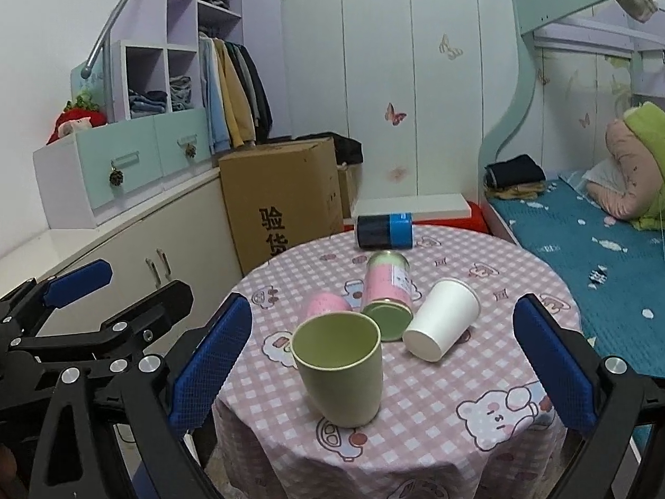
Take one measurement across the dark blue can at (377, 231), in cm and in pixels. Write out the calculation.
True size: about 11.0 cm
Edge pixels: (355, 232), (412, 230)
Size in the image = sqrt((412 - 355)^2 + (232 - 230)^2) = 57 px
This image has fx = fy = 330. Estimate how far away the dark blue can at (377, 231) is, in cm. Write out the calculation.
Depth = focal length * true size / size in the image = 330 * 11.0 / 57 = 63.7 cm
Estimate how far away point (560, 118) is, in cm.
176.4
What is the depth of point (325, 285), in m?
0.539
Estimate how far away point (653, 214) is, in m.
1.103
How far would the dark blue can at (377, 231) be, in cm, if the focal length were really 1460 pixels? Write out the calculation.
Depth = focal length * true size / size in the image = 1460 * 11.0 / 57 = 281.8 cm
